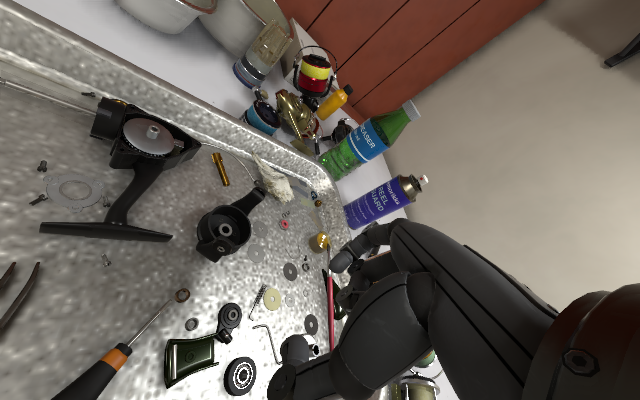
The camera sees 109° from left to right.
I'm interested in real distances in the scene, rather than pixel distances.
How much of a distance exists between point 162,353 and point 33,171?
13.6 centimetres

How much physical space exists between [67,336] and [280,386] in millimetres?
121

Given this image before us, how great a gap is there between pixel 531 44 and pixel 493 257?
560 millimetres

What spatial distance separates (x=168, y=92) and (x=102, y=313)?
182 millimetres

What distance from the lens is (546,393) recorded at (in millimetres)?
37

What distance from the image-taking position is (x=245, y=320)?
0.193 metres

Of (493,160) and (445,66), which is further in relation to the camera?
(445,66)

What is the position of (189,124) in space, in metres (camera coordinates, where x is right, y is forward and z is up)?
(-0.134, 0.237, 0.077)

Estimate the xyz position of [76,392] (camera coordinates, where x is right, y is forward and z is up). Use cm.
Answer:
(-11.3, 10.7, -8.9)

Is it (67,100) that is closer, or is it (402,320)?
(402,320)

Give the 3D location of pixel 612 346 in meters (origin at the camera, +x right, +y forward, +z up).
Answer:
(0.043, 0.034, -0.021)

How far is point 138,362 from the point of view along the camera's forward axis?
5.35 inches

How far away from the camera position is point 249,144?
0.281 m

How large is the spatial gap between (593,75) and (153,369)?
0.861 meters

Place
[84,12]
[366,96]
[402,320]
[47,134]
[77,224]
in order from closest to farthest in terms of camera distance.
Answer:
[402,320] < [77,224] < [47,134] < [84,12] < [366,96]

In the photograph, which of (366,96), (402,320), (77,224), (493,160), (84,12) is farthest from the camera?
(366,96)

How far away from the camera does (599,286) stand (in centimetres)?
40.9

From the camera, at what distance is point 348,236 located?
0.325 m

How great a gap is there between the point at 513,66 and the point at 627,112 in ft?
0.856

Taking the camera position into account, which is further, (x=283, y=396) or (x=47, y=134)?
(x=47, y=134)

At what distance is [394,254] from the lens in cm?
9.9

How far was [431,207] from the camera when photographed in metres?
0.650

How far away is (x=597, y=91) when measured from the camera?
48.7cm
